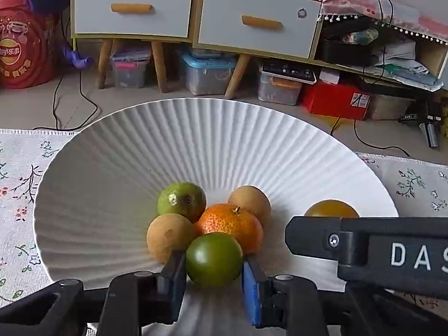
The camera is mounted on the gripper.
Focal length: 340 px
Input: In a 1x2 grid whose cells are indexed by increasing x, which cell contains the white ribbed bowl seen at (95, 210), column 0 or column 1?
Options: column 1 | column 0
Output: column 0
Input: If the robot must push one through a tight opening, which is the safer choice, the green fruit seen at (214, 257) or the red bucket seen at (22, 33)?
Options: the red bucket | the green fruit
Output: the green fruit
